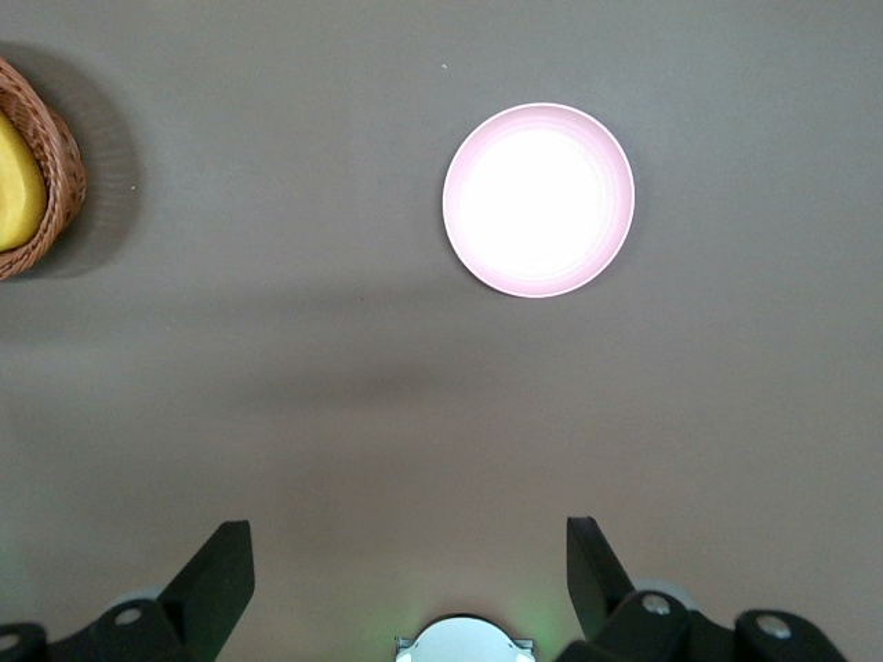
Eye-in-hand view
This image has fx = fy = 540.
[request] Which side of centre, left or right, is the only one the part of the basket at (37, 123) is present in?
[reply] left
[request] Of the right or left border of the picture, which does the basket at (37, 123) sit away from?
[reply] right
